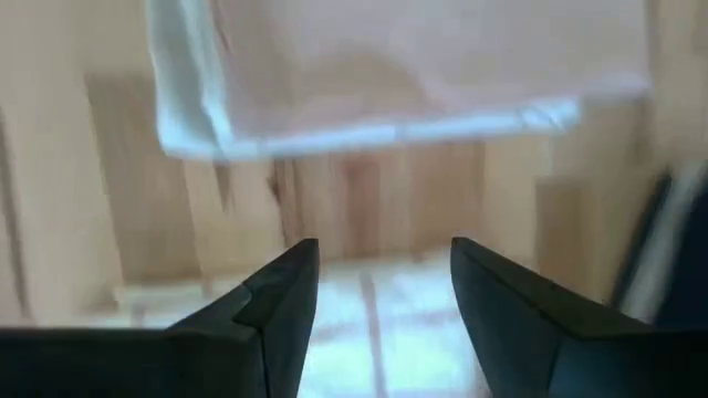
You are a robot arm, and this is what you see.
Could you estimate how far point column 133, row 117 is from the camera?
(A) 12.0cm
(B) 19.9cm
Answer: B
Quick check: how far is point column 302, row 83 from point column 133, row 117?
(A) 9.6cm
(B) 17.8cm
Answer: A
How far off is point column 505, row 98 from point column 133, row 323?
(A) 12.3cm
(B) 26.4cm
(C) 5.7cm
Answer: B
Say whether point column 133, row 323 is located less than 30cm from the camera that shot this.
(A) No
(B) Yes
Answer: B
How far apart are point column 491, row 152 and point column 32, row 274 in real space, point to point?
(A) 28.2cm
(B) 56.4cm
Answer: A
